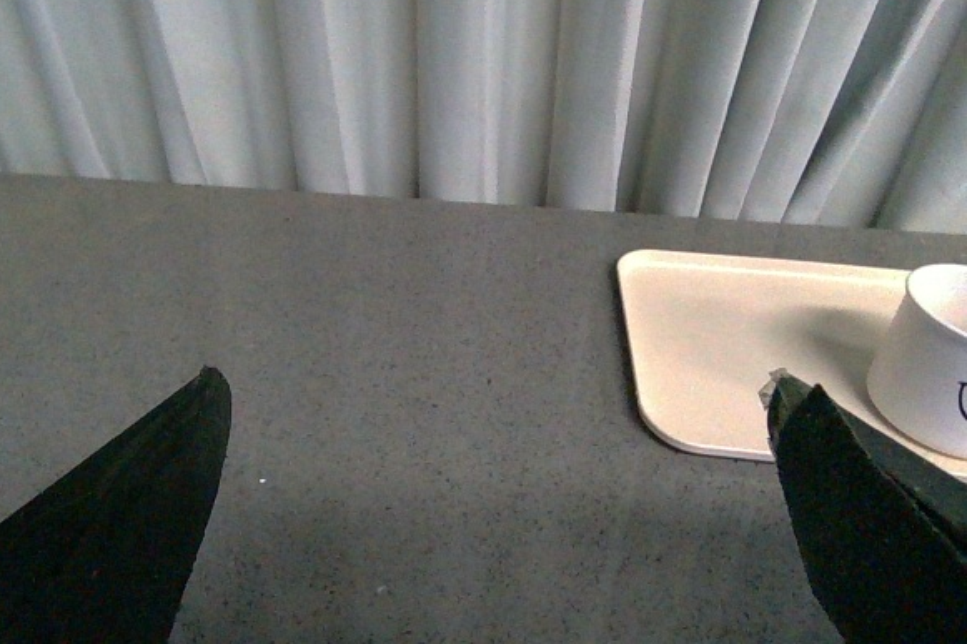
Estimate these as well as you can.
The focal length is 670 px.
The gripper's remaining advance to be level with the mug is 0.220 meters.
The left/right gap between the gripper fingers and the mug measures 0.275 meters right.
